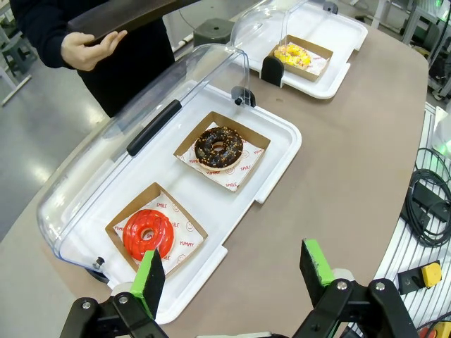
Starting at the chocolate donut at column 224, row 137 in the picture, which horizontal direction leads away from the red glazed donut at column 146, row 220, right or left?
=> right
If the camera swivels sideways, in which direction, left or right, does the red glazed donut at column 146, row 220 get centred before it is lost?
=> left
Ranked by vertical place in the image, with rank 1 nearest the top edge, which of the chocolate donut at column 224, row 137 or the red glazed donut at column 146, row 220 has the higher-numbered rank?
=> the red glazed donut
